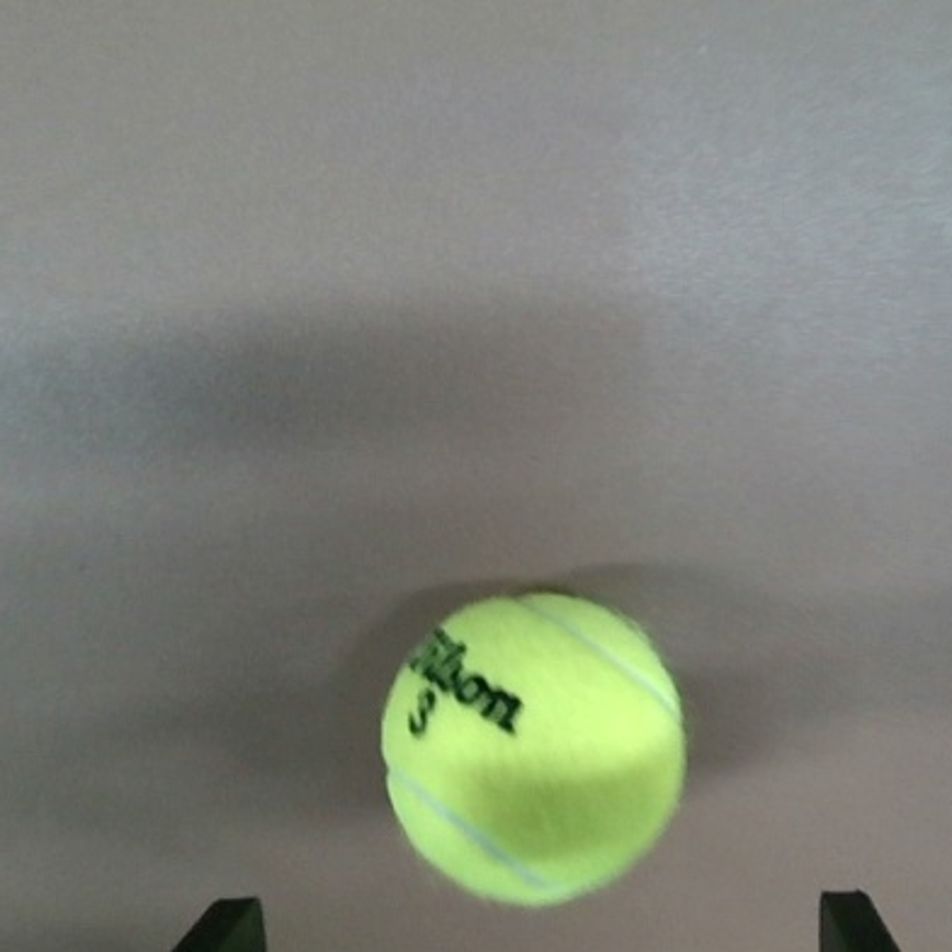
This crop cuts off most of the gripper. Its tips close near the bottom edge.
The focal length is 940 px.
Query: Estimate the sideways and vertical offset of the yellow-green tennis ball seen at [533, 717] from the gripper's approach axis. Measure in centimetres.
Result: Go 0.4 cm left and 2.6 cm up.
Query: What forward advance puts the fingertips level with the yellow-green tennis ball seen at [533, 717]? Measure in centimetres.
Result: I'd say 3.1 cm.
